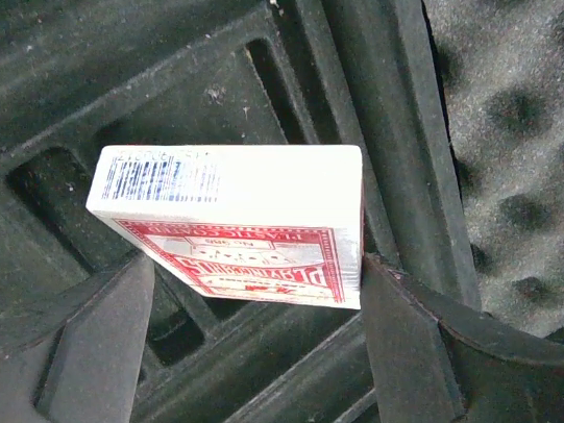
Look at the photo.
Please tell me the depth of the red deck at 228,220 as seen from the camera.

Around 10 cm

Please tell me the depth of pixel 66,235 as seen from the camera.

Around 15 cm

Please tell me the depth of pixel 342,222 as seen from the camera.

Around 10 cm

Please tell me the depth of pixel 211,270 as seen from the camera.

Around 14 cm

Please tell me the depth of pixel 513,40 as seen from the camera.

Around 15 cm

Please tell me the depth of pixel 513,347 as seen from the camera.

Around 7 cm

